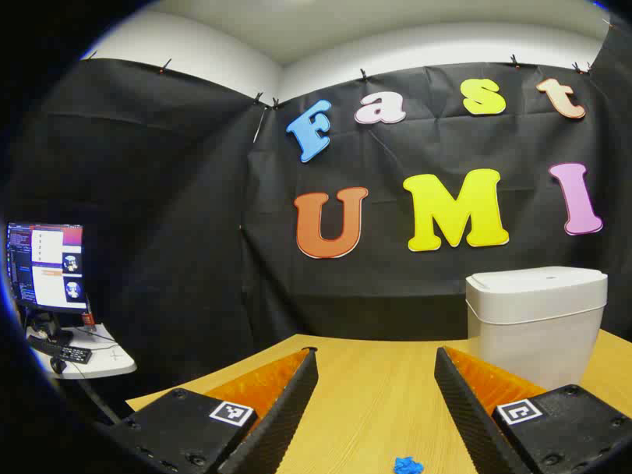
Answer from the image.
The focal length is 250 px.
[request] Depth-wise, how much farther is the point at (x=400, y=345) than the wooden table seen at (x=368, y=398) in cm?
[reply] 29.1 centimetres.
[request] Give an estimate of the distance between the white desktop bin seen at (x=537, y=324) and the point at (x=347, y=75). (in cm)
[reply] 161.6 centimetres.
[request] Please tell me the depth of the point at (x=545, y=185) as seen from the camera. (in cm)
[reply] 60.3 centimetres.
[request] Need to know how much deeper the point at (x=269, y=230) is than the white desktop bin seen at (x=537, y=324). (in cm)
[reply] 90.2 centimetres.
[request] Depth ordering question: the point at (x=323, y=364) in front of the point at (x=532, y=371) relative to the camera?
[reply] No.
